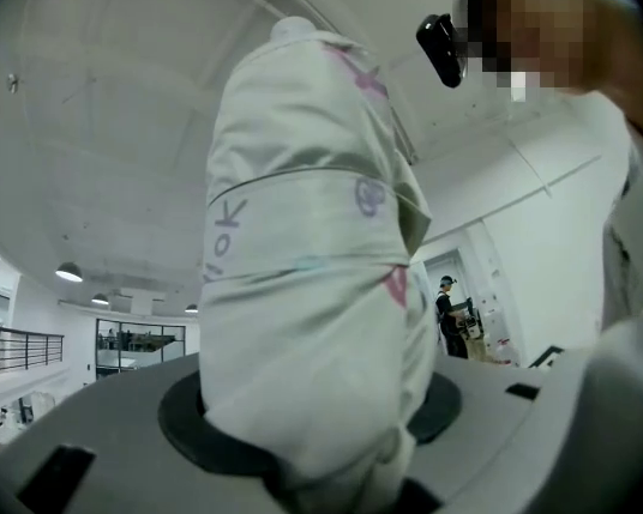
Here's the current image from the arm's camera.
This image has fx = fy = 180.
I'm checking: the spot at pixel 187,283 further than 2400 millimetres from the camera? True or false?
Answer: true
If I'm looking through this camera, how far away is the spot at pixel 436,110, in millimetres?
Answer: ~1899 millimetres
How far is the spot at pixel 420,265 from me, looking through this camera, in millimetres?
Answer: ~4354 millimetres
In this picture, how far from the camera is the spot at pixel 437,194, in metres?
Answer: ~2.499 metres
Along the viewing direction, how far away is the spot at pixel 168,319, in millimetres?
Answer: ~5189 millimetres
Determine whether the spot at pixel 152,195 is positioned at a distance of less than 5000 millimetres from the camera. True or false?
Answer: true
